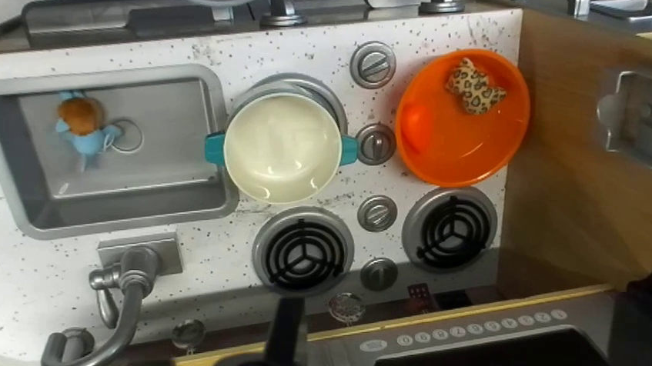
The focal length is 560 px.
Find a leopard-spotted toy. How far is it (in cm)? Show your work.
Pixel: (473, 88)
Opposite edges: (452, 70), (492, 107)
Apparent span = sqrt((492 - 452)^2 + (107 - 70)^2) = 54 px
Physical span: about 6.6 cm
Distance = focal length * physical span / apparent span = 560 * 6.6 / 54 = 68.4 cm
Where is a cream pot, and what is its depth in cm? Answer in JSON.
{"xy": [282, 150], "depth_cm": 64.7}
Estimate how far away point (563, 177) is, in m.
0.637
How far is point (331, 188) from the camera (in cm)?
70.8
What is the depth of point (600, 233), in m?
0.587
